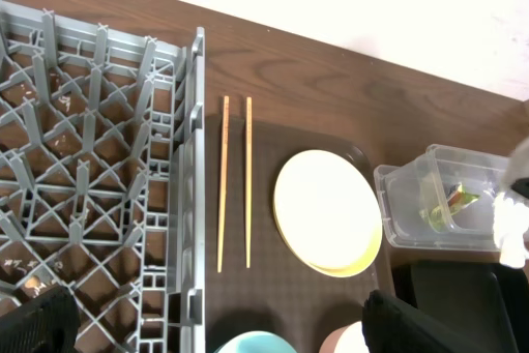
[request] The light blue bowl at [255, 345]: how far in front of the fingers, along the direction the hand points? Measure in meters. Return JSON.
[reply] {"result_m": 0.169}
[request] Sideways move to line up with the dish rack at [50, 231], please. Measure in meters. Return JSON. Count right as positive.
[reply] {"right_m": -0.174}
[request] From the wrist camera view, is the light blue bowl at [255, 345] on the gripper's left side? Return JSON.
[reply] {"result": false}
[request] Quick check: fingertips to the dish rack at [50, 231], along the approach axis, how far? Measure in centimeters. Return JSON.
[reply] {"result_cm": 21.6}
